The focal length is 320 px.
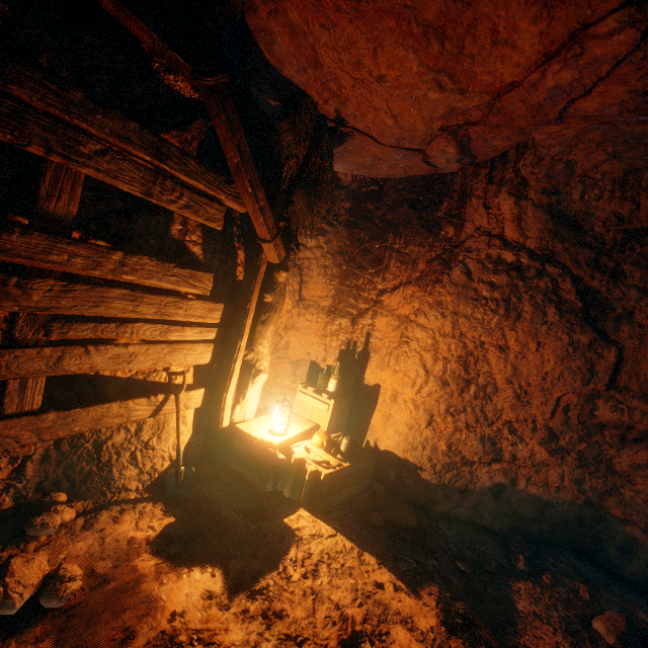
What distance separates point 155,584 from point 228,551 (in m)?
0.57

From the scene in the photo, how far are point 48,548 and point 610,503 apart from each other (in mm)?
5934

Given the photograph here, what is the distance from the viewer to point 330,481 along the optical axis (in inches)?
142

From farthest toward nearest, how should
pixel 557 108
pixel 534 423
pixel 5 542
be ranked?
pixel 534 423
pixel 557 108
pixel 5 542

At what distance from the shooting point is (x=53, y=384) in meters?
2.91

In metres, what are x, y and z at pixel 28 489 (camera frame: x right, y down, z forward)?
(-2.59, 1.45, 2.84)

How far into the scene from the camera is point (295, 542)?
3.08 m

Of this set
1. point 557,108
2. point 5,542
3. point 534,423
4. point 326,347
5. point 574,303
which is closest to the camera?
point 5,542

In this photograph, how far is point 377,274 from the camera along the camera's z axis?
5.34 m

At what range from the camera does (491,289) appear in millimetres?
4203

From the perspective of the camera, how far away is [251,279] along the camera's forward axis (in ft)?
12.5

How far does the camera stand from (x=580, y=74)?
7.75 feet

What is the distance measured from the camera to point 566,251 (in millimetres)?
3852

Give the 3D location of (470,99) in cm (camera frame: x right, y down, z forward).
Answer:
(136, -209, 302)

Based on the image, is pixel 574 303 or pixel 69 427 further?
pixel 574 303

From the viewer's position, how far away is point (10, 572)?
6.90 ft

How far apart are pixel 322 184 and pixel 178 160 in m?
1.84

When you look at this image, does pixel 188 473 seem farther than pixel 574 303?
No

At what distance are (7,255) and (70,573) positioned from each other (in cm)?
222

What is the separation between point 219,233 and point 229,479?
9.34 ft

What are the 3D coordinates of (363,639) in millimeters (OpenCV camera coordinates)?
(291, 2293, 2355)

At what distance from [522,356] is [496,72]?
3.11 m
